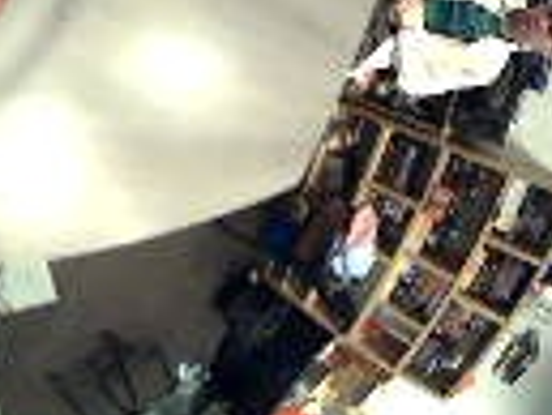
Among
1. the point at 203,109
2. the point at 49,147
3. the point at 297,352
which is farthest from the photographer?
the point at 297,352

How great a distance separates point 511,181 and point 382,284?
949 mm

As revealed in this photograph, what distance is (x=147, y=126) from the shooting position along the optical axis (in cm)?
31.5

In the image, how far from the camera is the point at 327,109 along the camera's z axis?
55.3 centimetres

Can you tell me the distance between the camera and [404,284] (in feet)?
6.966

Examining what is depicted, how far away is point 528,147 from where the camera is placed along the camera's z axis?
166.1 cm

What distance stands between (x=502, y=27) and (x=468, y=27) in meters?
0.137

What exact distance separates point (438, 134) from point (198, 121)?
1.755 metres

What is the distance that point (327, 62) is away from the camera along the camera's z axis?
0.480 metres

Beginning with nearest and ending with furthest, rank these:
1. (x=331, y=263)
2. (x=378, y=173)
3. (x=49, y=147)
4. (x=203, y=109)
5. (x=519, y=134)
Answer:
(x=49, y=147)
(x=203, y=109)
(x=331, y=263)
(x=519, y=134)
(x=378, y=173)

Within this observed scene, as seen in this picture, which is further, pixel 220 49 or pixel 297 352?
pixel 297 352

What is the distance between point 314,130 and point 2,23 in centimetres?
48.4

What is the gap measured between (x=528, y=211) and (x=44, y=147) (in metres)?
2.129

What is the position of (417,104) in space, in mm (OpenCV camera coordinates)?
(909, -588, 1894)

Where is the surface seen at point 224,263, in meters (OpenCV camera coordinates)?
(-0.316, 0.360, 2.134)

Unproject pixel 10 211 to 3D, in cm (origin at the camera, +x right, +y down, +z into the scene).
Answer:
(-24.8, 2.8, 26.3)

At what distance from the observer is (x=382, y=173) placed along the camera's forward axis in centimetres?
216.6

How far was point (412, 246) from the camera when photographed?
194.9cm

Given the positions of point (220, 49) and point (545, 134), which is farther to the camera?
point (545, 134)

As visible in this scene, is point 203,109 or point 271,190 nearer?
point 203,109

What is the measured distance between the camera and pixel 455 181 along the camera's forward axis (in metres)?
1.856

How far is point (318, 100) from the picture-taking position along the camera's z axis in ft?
1.695

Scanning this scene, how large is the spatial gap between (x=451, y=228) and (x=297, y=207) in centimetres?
100.0
